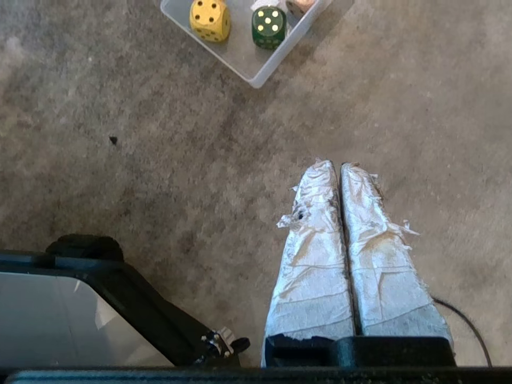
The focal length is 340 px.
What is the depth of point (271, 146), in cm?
57.9
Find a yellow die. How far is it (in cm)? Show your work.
Location: (209, 20)
Edges: (190, 21), (230, 21)
Span in the image = 230 - 190 = 40 px
Actual span ≈ 6.2 cm
Depth = focal length * actual span / span in the image = 340 * 6.2 / 40 = 52.7 cm
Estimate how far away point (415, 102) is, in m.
0.584
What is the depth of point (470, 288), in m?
0.586
